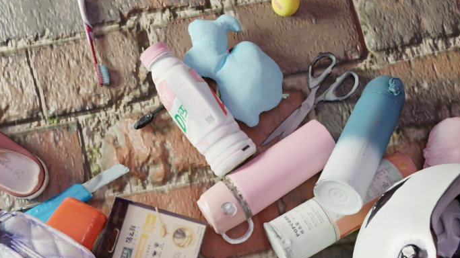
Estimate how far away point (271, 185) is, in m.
0.804
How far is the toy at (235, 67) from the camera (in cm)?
86.9
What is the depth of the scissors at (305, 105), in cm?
88.9
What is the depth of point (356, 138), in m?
0.784
